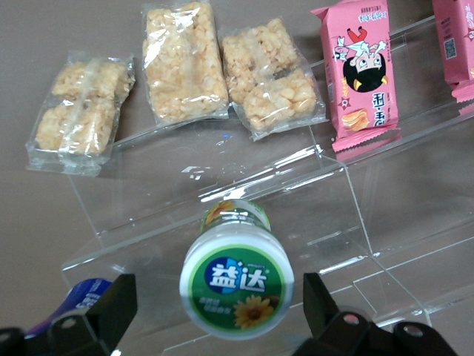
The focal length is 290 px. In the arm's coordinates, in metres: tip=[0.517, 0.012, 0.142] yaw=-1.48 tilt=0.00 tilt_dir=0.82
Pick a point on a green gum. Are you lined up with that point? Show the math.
Green gum: pixel (237, 278)
Going straight down, the gripper lands at: (222, 276)
Offset right in the picture ≈ 0.009 m
Offset up in the picture ≈ 0.010 m
Picture right, in the arm's axes = (cos(yaw), sin(yaw)) = (cos(-1.48), sin(-1.48)) = (0.091, -0.996)
Picture up, in the arm's axes = (-sin(yaw), cos(yaw)) = (0.996, 0.091)
Move = offset right · picture right + offset up · picture up = 0.009 · (0.091, -0.996) + 0.010 · (0.996, 0.091) = (0.011, -0.008) m
New position = tip + move = (0.517, 0.012) + (0.011, -0.008) = (0.528, 0.004) m
Length of the move = √(0.011² + (-0.008)²) = 0.014 m
Lined up (within 0.02 m)? 0.014 < 0.02, so yes
